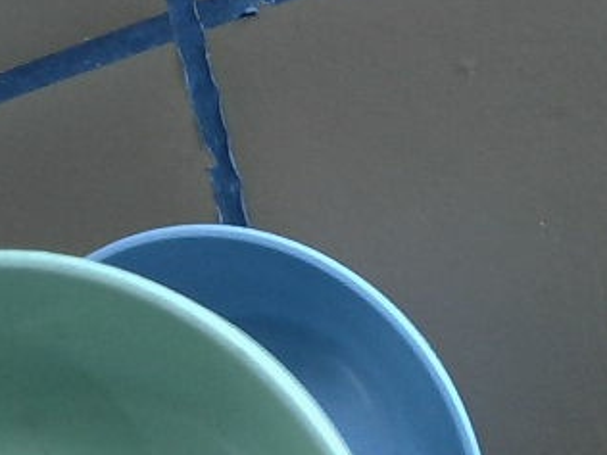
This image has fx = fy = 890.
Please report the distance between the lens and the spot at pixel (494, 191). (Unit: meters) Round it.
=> 0.25 meters or so.
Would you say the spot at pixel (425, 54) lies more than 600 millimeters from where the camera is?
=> no
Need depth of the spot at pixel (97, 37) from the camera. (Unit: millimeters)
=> Somewhere near 288 millimeters.
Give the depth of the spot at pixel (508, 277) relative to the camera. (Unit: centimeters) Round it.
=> Estimated at 25 centimeters.
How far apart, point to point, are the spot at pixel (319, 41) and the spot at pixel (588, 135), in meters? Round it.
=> Straight line: 0.08 meters.
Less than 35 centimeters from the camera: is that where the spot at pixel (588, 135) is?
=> yes
